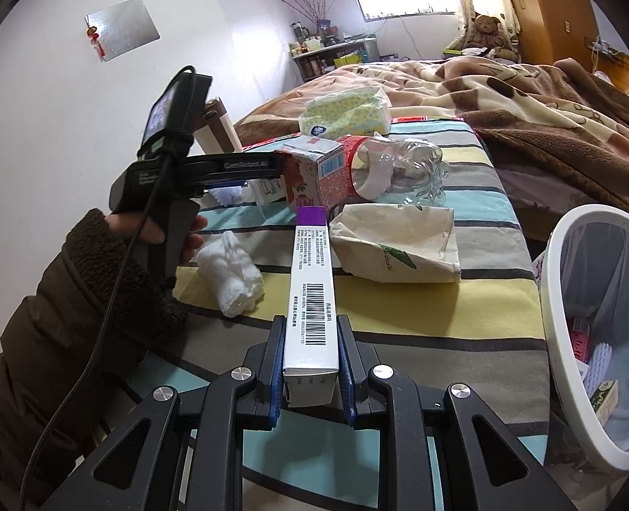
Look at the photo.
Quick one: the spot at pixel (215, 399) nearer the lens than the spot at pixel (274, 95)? yes
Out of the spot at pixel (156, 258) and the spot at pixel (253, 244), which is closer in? spot at pixel (156, 258)
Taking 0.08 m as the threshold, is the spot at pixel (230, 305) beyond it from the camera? yes
